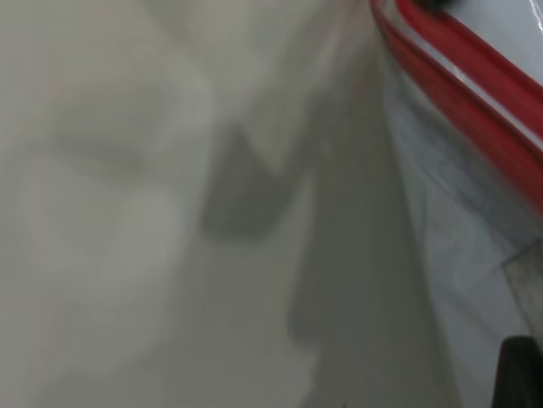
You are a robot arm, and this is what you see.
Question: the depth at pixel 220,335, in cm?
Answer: It's 19.8cm away.

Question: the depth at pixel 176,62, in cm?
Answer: It's 23.8cm away.

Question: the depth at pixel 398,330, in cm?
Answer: It's 21.5cm away.

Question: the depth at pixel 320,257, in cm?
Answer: It's 21.9cm away.

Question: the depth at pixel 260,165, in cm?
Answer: It's 22.9cm away.

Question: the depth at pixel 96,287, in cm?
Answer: It's 19.5cm away.

